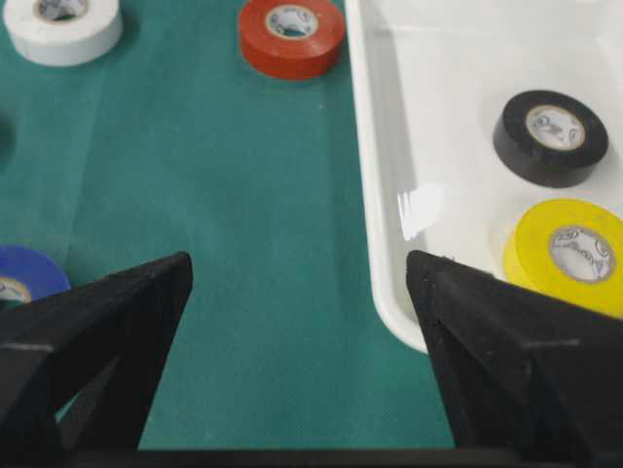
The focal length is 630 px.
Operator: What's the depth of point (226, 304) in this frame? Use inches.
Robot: Somewhere near 12.8 in.
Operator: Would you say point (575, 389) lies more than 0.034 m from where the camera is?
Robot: Yes.
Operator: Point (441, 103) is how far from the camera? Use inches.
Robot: Maybe 16.3 in.
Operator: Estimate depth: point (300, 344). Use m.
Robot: It's 0.317 m away.
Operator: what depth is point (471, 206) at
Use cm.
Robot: Roughly 37.0 cm from the viewpoint.
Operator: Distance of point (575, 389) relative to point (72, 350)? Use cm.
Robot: ~7.0 cm
